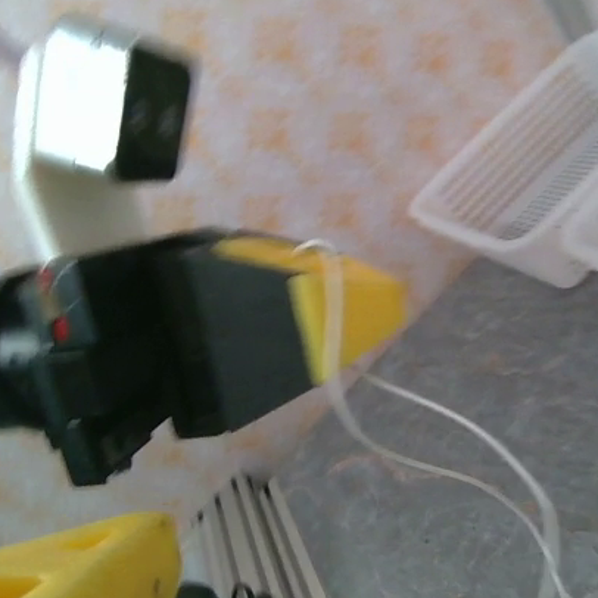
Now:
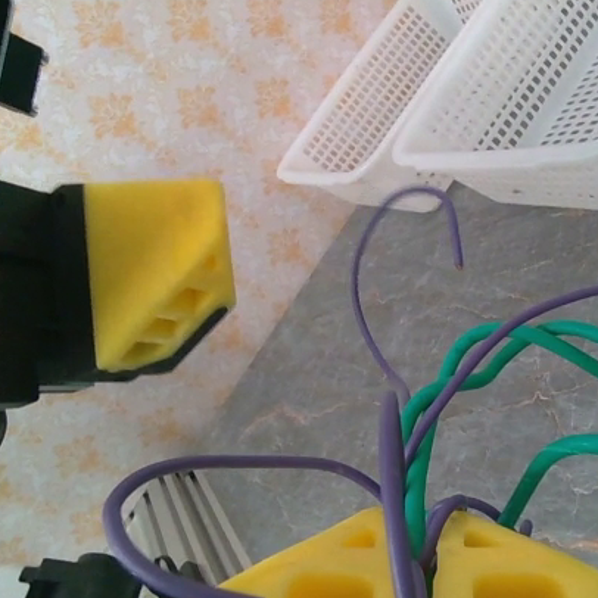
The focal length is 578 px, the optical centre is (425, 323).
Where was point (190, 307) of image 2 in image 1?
moved
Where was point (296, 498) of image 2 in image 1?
[391, 561]
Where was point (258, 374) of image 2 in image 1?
[353, 407]
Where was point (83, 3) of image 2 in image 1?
[265, 18]
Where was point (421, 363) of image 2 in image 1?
[549, 456]
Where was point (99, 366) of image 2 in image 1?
moved
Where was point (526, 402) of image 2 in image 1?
out of view
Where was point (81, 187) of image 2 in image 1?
moved
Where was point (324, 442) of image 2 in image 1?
[428, 509]
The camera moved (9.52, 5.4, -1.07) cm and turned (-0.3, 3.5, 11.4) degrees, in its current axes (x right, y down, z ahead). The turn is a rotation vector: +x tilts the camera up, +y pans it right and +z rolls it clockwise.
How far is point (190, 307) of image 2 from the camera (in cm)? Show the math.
Match in image 1: it moved, so can't triangulate
Depth ≈ 16.2 cm
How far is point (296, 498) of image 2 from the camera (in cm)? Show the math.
Match in image 1: (391, 561)
Lens distortion: small
Corrected for the turn = (391, 561) rotated by (0.3, -3.5, -11.4) degrees = (403, 564)
Shift in x = 403 − 296 = 107 px
Pixels from centre = 403 − 425 = -22 px
Depth = (focal length × move right − pixels from centre × move ahead) / shift = (578 × 9.52 − (-22) × (-1.07)) / 107 = (5502.56 − 23.54) / 107 = 5479.02 / 107 = 51.2 cm
